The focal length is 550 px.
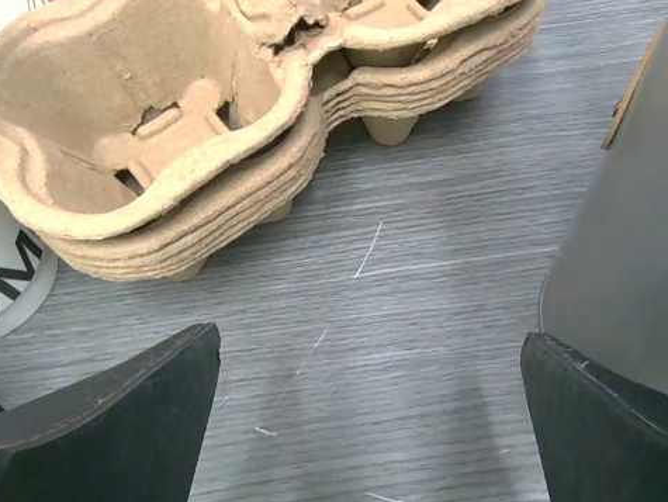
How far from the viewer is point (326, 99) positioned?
0.197m

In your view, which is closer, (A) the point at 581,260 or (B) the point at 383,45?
(A) the point at 581,260

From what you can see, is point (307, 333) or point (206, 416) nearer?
point (206, 416)

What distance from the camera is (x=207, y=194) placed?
0.174 meters

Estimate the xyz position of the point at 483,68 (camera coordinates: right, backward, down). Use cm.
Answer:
(5.6, -20.4, -6.8)

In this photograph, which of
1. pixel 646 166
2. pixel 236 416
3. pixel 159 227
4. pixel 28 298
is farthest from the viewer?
pixel 28 298

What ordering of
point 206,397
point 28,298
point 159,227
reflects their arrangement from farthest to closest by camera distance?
point 28,298 > point 159,227 > point 206,397

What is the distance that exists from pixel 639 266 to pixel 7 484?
124 millimetres

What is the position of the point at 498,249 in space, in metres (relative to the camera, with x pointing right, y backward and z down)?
(0.067, -0.221, -0.001)

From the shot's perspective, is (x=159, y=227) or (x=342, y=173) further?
(x=342, y=173)

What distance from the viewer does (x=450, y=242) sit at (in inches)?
8.86

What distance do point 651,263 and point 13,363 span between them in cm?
22.4

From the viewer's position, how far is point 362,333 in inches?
8.23

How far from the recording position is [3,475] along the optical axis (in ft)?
0.221

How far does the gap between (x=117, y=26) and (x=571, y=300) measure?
0.187 meters

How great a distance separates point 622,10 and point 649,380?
0.232 m

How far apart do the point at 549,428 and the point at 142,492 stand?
88mm

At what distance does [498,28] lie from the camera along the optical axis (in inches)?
7.80

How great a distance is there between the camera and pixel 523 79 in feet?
0.877

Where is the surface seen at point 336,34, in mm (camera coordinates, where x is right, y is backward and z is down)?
(1, -185, -71)

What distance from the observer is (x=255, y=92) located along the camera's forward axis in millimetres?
208

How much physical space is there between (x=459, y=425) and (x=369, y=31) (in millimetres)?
136

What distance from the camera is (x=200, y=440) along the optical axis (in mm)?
138
